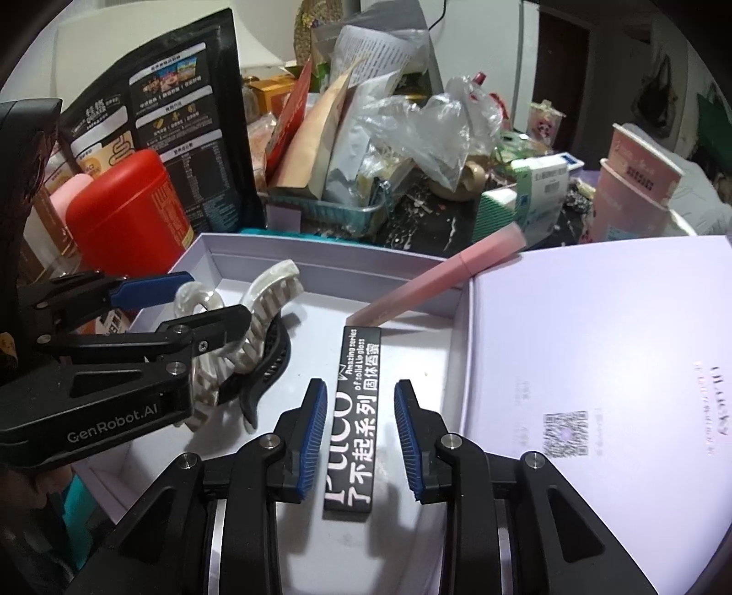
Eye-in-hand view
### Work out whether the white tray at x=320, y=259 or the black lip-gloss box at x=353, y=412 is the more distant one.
The white tray.

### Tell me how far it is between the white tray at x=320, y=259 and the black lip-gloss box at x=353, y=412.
10.9 centimeters.

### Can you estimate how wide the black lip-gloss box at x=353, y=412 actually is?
2.5 centimeters.

